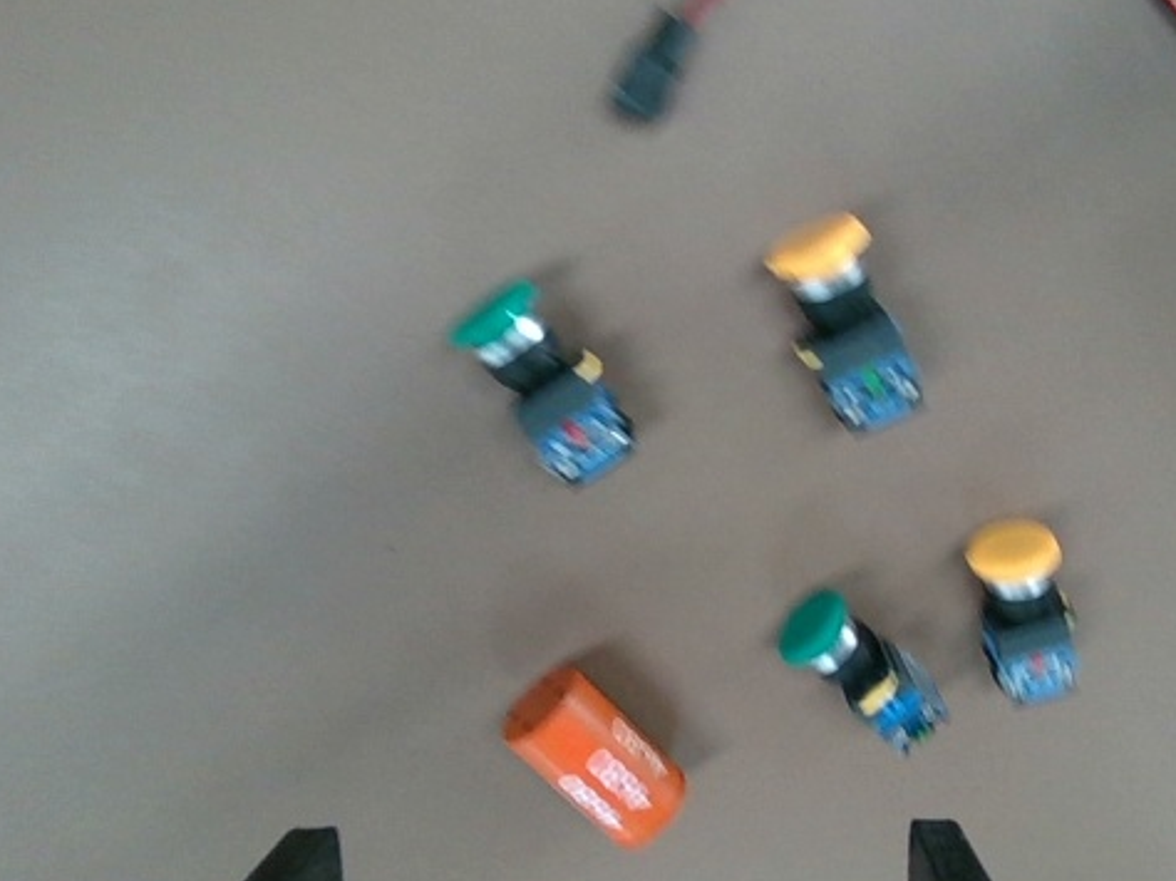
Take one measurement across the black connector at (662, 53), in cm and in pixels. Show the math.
Actual span: about 3.9 cm
Opposite edges: (630, 118), (680, 18)
Span in pixels = sqrt((680 - 630)^2 + (118 - 18)^2) = 112 px
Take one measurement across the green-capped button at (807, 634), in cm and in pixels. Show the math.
Actual span: about 3.6 cm
Opposite edges: (784, 658), (842, 600)
Span in pixels = sqrt((842 - 784)^2 + (658 - 600)^2) = 82 px
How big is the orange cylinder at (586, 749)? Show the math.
Actual span: about 8.6 cm
Opposite edges: (528, 693), (663, 824)
Span in pixels = sqrt((663 - 528)^2 + (824 - 693)^2) = 188 px
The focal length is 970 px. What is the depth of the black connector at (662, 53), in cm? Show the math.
Depth = focal length * actual span / span in pixels = 970 * 3.9 / 112 = 33.8 cm
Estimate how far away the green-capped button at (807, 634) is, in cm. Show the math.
Depth = focal length * actual span / span in pixels = 970 * 3.6 / 82 = 42.6 cm
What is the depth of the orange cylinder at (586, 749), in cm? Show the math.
Depth = focal length * actual span / span in pixels = 970 * 8.6 / 188 = 44.4 cm
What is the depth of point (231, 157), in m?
0.360
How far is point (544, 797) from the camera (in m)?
0.479
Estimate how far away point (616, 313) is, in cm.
39.1
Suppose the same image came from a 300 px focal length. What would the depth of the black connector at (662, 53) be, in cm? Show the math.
Depth = focal length * actual span / span in pixels = 300 * 3.9 / 112 = 10.4 cm
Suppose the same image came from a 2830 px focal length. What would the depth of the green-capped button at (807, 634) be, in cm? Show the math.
Depth = focal length * actual span / span in pixels = 2830 * 3.6 / 82 = 124.2 cm
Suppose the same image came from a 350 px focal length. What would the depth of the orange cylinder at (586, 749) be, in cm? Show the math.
Depth = focal length * actual span / span in pixels = 350 * 8.6 / 188 = 16.0 cm
